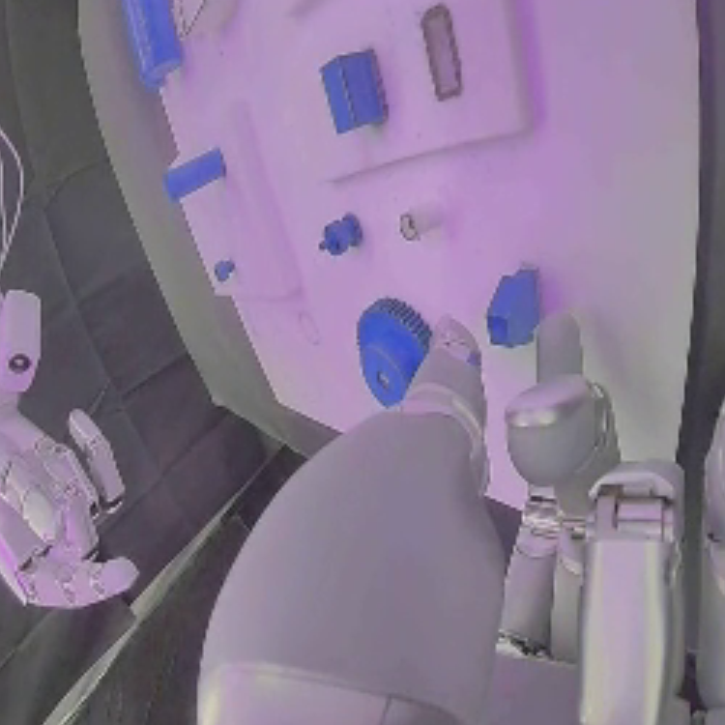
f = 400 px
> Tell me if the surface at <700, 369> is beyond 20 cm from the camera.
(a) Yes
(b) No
b
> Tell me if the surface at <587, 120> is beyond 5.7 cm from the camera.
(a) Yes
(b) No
a
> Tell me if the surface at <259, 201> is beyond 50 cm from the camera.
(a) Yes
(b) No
b
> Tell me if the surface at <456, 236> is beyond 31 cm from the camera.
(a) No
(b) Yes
a
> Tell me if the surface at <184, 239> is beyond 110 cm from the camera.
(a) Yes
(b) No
b
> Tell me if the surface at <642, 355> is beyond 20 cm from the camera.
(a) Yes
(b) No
b
